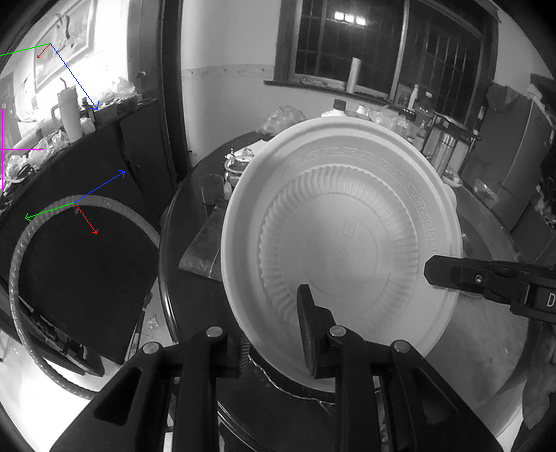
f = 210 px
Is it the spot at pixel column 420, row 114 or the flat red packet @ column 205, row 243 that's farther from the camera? Looks like the spot at pixel column 420, row 114.
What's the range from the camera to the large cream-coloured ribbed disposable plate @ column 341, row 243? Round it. That's 13 cm.
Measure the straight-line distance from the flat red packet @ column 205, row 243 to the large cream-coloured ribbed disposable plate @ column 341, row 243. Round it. Best guess: 25 cm.
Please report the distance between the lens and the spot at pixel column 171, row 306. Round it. 27 cm, roughly.
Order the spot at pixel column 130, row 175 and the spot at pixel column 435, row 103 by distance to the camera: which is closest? the spot at pixel column 130, row 175
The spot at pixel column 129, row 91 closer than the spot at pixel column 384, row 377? no
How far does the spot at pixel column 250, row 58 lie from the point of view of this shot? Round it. 115 cm from the camera.
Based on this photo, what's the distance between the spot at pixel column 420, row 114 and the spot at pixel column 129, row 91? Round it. Straight line: 141 cm.
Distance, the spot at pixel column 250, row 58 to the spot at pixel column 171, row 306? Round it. The distance is about 164 cm.
